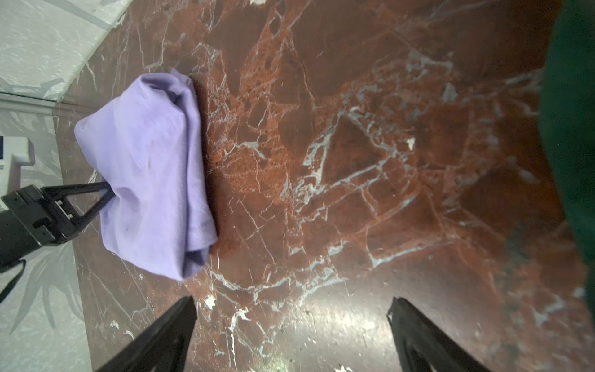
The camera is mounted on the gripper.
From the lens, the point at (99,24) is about 35.5 cm away.
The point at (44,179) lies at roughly 55.7 cm from the camera.
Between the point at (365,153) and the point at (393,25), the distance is 7.1 cm.
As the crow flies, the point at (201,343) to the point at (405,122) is 31.5 cm.
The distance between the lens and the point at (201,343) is 26.2 cm.
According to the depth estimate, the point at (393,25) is 12.4 cm from the camera.
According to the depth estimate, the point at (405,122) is 12.6 cm from the camera.
